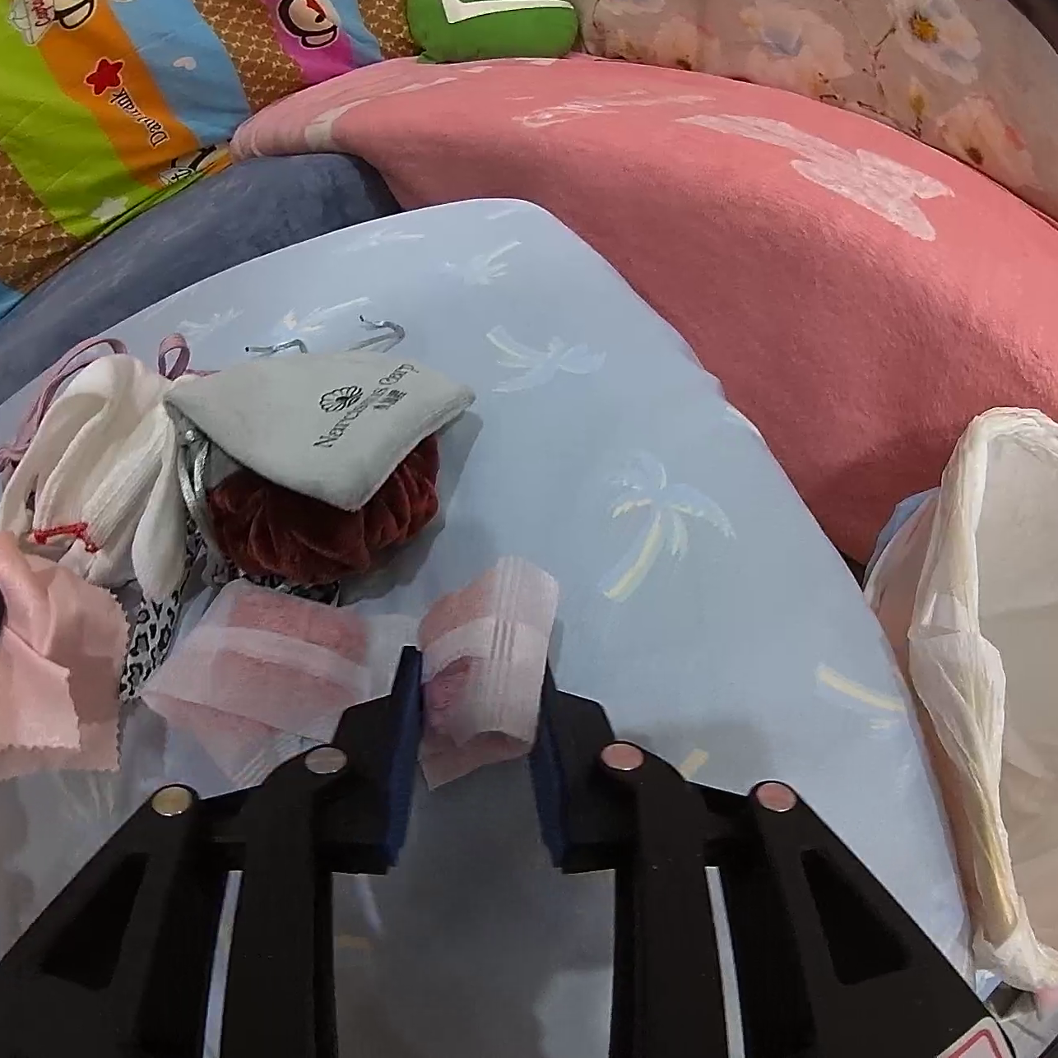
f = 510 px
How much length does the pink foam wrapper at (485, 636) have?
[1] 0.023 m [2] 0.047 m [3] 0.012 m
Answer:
[2]
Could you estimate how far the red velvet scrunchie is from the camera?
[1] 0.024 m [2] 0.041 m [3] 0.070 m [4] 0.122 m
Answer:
[4]
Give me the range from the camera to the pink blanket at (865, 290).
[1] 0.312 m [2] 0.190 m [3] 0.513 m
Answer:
[2]
